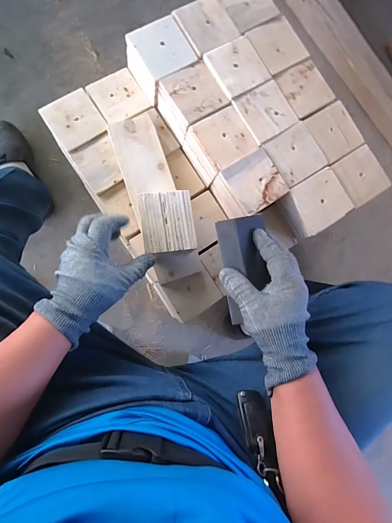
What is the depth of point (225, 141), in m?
0.491
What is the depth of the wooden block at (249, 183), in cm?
52.9
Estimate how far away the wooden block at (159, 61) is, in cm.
52.7
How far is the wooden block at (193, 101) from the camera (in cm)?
52.8
